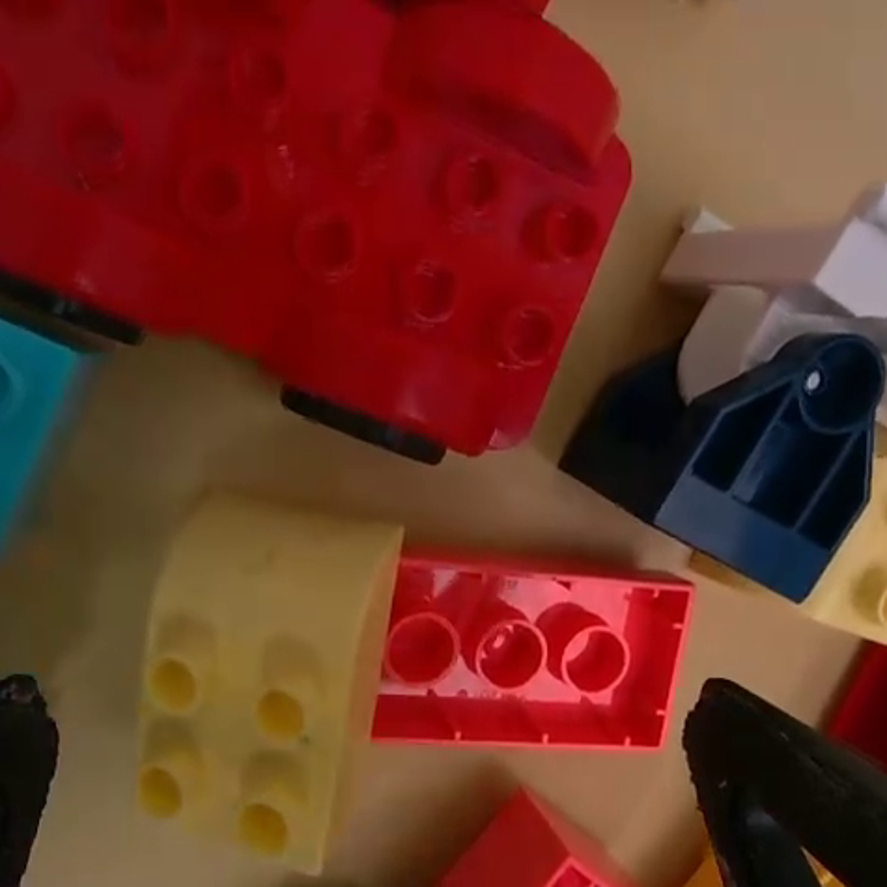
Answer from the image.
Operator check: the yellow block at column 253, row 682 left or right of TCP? left
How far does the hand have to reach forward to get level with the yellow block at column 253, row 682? 0.8 cm
